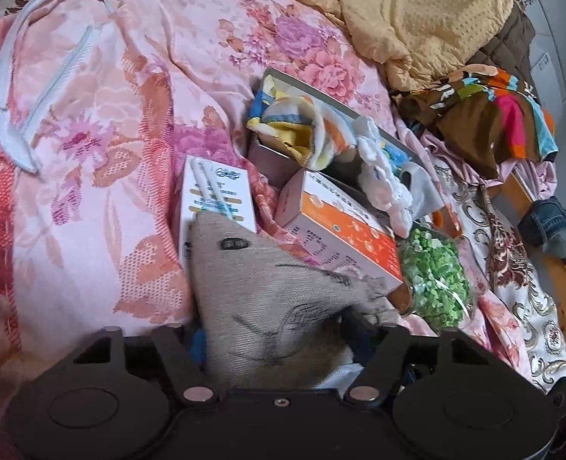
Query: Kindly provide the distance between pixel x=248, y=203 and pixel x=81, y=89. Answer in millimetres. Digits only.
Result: 130
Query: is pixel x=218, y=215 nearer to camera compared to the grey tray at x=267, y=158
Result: yes
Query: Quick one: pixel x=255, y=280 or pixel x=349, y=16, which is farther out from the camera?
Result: pixel x=349, y=16
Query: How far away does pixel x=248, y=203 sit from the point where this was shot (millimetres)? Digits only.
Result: 193
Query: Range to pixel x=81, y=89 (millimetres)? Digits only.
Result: 95
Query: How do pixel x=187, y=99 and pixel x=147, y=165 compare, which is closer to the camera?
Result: pixel x=147, y=165
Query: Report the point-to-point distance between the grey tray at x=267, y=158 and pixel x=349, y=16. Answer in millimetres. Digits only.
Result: 527
